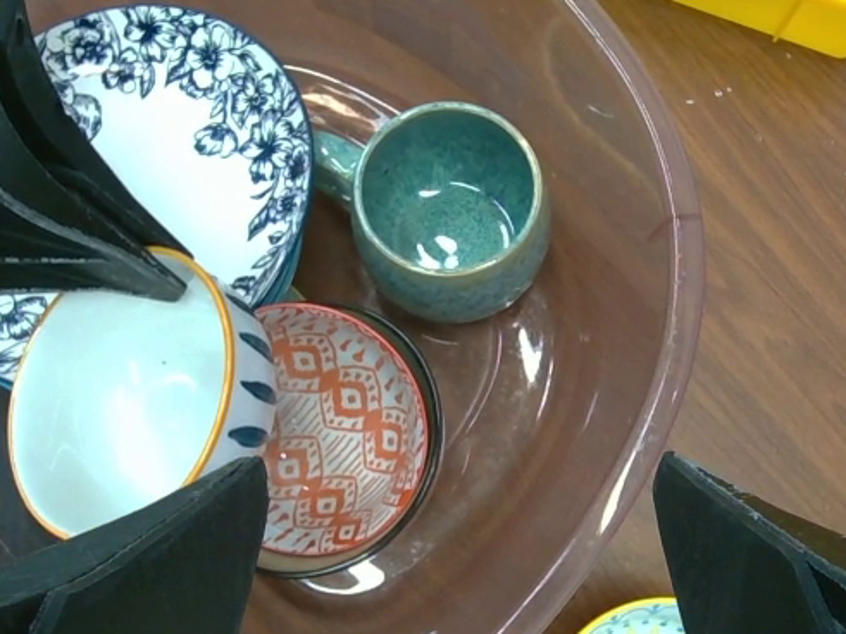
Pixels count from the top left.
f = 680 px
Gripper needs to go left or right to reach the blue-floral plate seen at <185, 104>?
That's left.
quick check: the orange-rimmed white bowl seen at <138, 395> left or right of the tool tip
left
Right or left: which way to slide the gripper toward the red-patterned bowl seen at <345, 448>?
Left.
